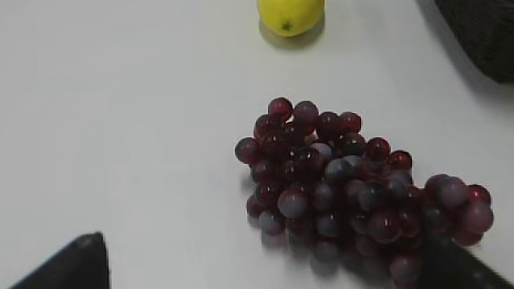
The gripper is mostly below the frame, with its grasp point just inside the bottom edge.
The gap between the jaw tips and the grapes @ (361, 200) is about 210 mm.
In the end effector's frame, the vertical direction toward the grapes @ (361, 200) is down.
